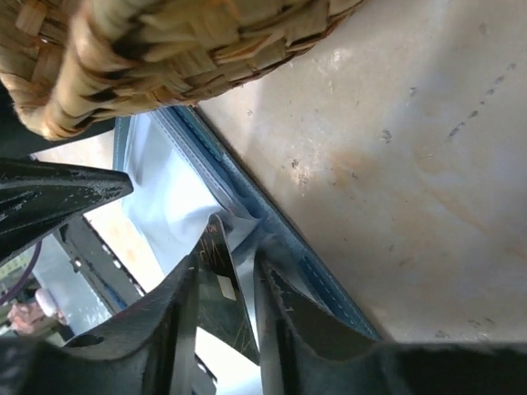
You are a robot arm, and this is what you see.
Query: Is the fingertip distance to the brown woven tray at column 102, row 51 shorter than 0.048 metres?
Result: No.
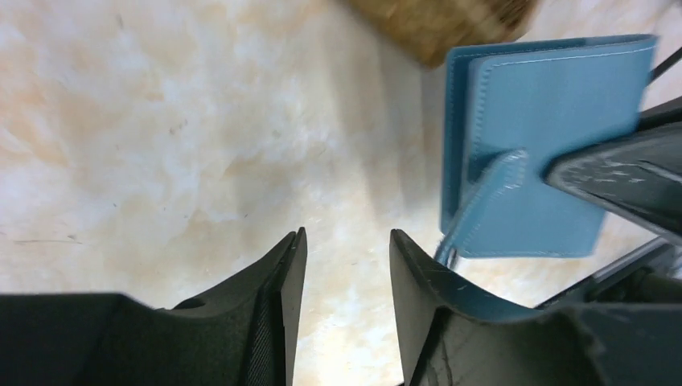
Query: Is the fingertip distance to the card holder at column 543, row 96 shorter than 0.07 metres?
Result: No.
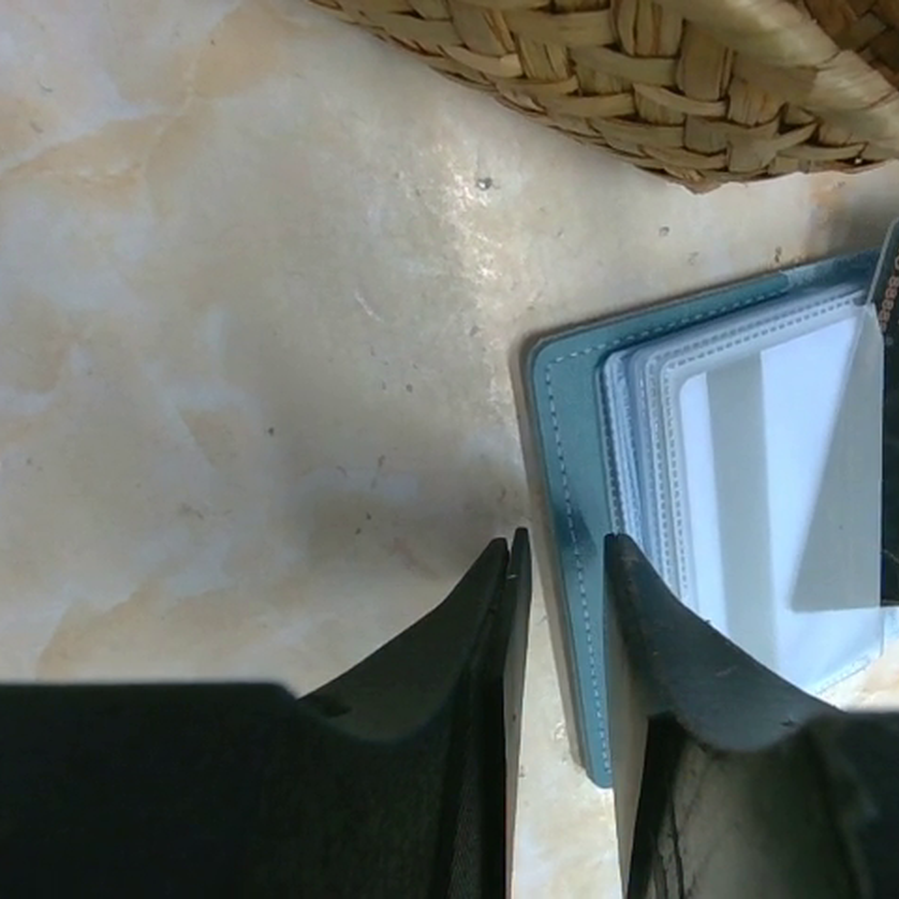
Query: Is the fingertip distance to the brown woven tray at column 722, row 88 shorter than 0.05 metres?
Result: No.
